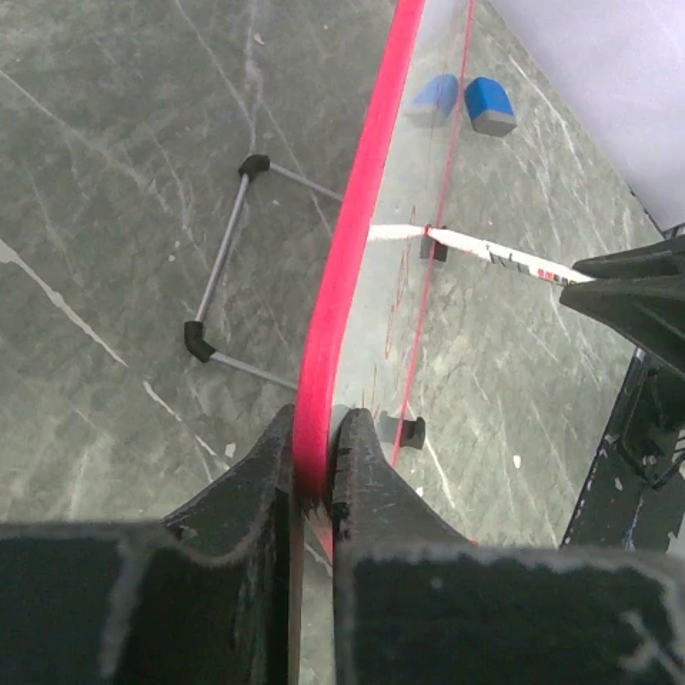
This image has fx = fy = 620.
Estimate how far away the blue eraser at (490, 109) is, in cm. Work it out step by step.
Physical span ~ 5.9 cm
Edge pixels: (479, 77), (499, 136)
Apparent span = sqrt((499 - 479)**2 + (136 - 77)**2) = 62 px
Depth = focal length * physical span / apparent span = 620 * 5.9 / 62 = 59.0 cm
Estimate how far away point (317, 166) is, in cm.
45.7
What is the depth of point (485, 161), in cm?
58.4
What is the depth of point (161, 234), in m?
0.370
